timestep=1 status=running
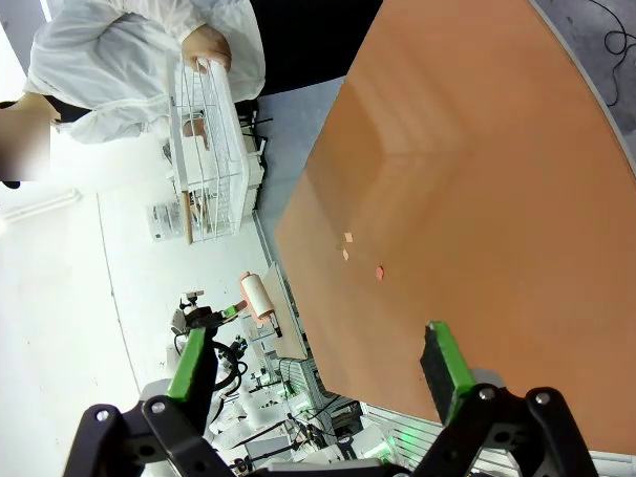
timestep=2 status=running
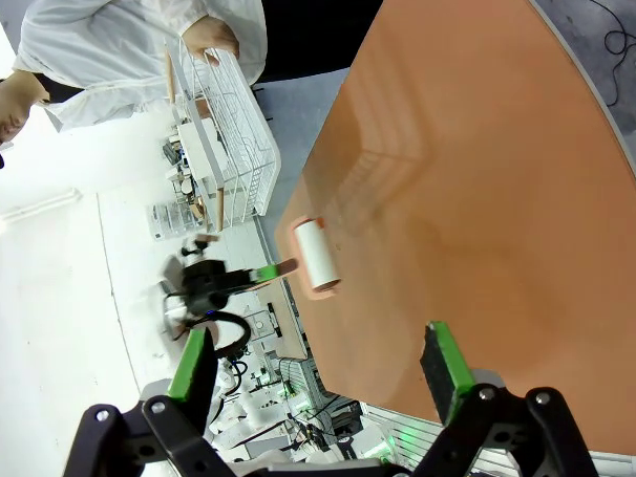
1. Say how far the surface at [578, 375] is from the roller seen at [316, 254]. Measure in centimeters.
~41.6 centimetres
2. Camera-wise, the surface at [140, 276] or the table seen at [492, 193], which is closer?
The table seen at [492, 193] sits closer.
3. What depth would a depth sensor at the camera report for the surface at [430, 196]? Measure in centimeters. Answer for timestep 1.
Maybe 49.1 centimetres.
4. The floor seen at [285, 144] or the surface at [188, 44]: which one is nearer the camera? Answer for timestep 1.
It looks like the surface at [188, 44] is nearer.
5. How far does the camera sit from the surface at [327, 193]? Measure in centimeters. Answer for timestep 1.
Looks like 86.5 centimetres.
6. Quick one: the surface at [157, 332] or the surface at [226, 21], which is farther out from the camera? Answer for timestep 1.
The surface at [157, 332], I'd say.
